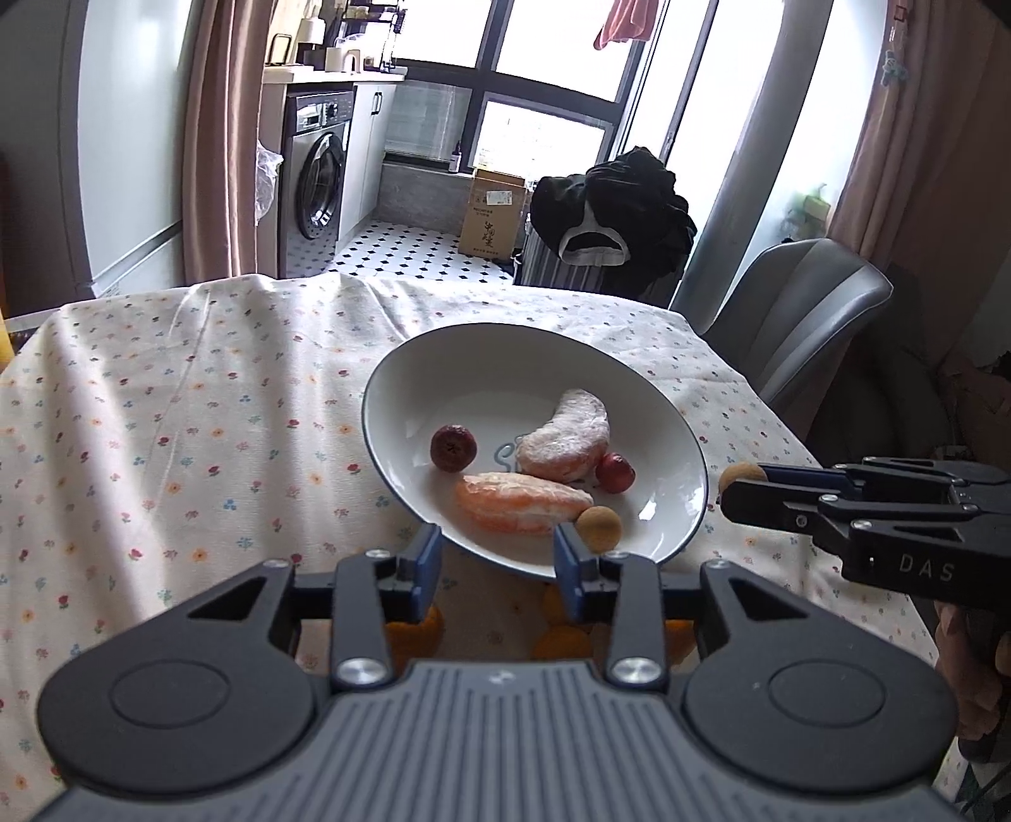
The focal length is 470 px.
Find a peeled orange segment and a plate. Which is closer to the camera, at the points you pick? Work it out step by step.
Peeled orange segment: at (522, 504), depth ≈ 23.4 cm
Plate: at (689, 443), depth ≈ 28.9 cm
Comparison: 23.4 < 28.9
Answer: peeled orange segment
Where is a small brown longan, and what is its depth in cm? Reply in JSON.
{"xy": [599, 528], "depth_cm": 23.2}
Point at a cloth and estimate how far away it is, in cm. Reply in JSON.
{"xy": [158, 443], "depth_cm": 22.9}
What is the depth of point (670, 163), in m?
1.630
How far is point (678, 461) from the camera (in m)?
0.285
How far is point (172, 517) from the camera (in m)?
0.199
